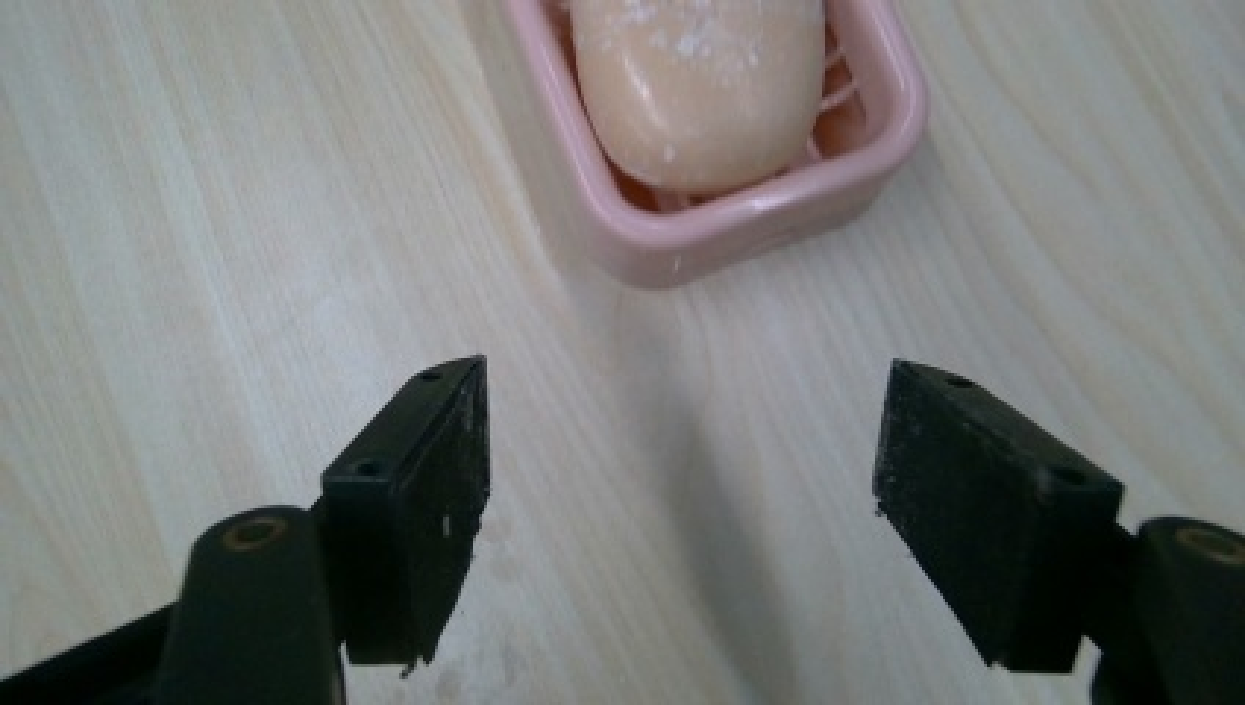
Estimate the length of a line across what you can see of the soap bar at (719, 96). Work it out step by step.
Physical size ≈ 5.3 cm
Edge pixels: (582, 96), (820, 96)
Size in pixels = 820 - 582 = 238 px
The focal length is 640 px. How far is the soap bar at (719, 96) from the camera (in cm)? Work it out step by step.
Distance = focal length · physical size / size in pixels = 640 · 5.3 / 238 = 14.3 cm
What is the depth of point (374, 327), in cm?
17.4
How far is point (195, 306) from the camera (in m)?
0.175
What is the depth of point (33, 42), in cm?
18.6
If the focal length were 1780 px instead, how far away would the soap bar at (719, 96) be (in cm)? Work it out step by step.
Distance = focal length · physical size / size in pixels = 1780 · 5.3 / 238 = 39.6 cm
